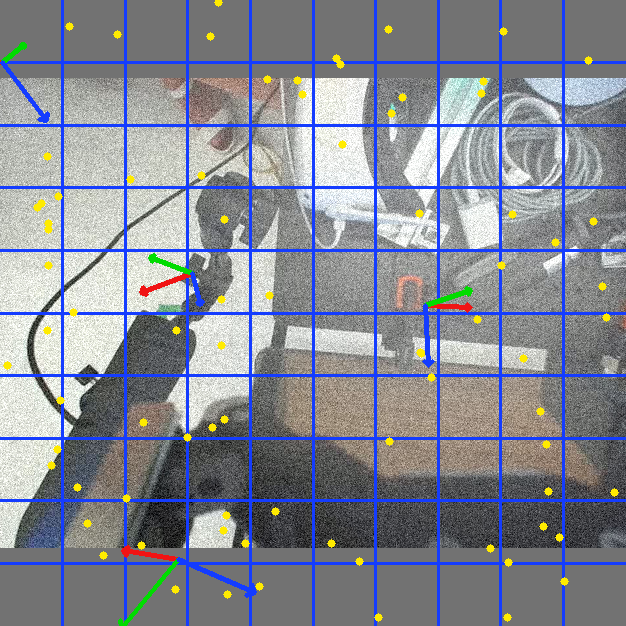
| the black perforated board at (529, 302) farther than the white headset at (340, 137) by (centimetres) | 9.3 |
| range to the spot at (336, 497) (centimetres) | 8.0 |
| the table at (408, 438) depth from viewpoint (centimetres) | 61.7 |
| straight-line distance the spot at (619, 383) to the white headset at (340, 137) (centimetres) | 44.2 |
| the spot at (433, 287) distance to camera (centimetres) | 55.7 |
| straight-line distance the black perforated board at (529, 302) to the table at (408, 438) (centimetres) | 22.9 |
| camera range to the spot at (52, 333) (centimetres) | 136.6 |
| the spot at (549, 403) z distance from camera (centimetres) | 15.5 |
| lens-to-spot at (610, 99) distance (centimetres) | 51.3 |
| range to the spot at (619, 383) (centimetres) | 56.4 |
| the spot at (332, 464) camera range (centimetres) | 8.9 |
